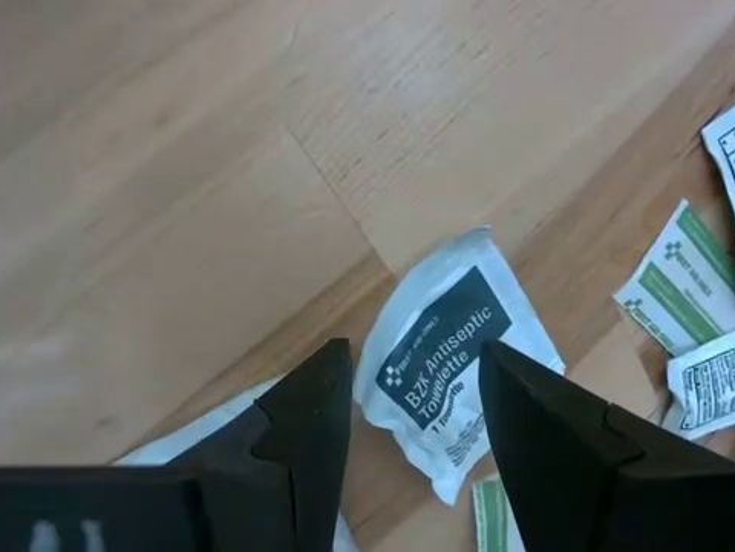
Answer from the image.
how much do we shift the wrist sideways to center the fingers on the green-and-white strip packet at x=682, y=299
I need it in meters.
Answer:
0.080 m right
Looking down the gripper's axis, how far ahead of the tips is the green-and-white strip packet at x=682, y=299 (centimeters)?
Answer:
About 3.8 cm
